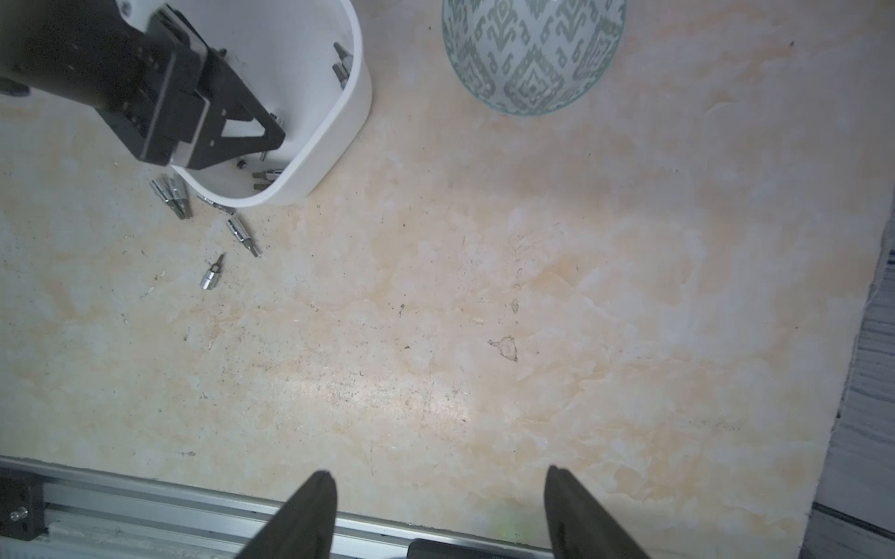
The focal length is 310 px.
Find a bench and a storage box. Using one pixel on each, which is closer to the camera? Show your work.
Bench: at (484, 290), depth ≈ 28.2 cm
Storage box: at (346, 113), depth ≈ 22.6 cm
Comparison: 22.6 < 28.2
Answer: storage box
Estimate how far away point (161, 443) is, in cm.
33.3
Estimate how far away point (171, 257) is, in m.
0.309
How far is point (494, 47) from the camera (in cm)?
25.0
